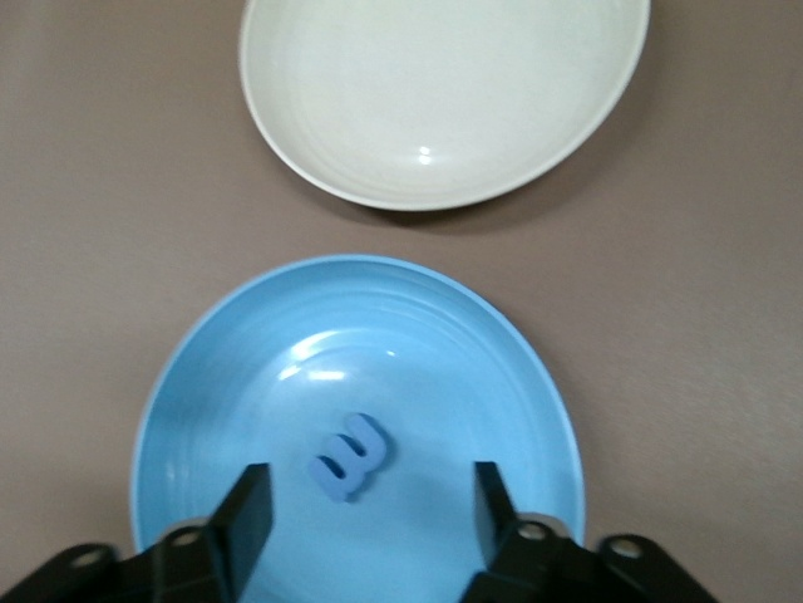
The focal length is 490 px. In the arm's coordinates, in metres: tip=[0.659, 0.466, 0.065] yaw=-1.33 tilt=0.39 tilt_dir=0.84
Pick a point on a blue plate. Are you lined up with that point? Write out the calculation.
Blue plate: pixel (414, 364)
Spot straight below the gripper: (409, 460)
Gap right in the image: about 0.003 m
Gap up in the image: about 0.043 m
Image right, in the arm's axes = (cos(yaw), sin(yaw)) = (cos(-1.33), sin(-1.33)) = (0.238, -0.971)
Image up, in the arm's axes = (-sin(yaw), cos(yaw)) = (0.971, 0.238)
Move = gap right * image right + gap up * image up = 0.003 * (0.238, -0.971) + 0.043 * (0.971, 0.238) = (0.042, 0.007) m
New position = tip + move = (0.659, 0.466) + (0.042, 0.007) = (0.701, 0.473) m
Length of the move = sqrt(0.042^2 + 0.007^2) = 0.043 m
Lined up (within 0.02 m)? 0.043 >= 0.02, so no
